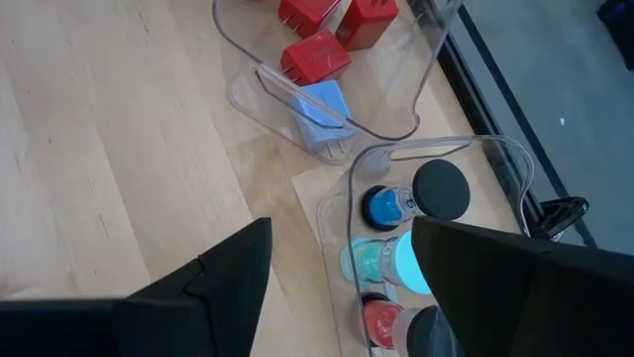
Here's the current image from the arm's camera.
fingertips to the red block @ (315, 59) along approach axis = 242 mm.
EE vertical move in image to aim at the red block @ (315, 59) = Up.
the red block @ (315, 59) side relative to gripper (left/right) = Left.
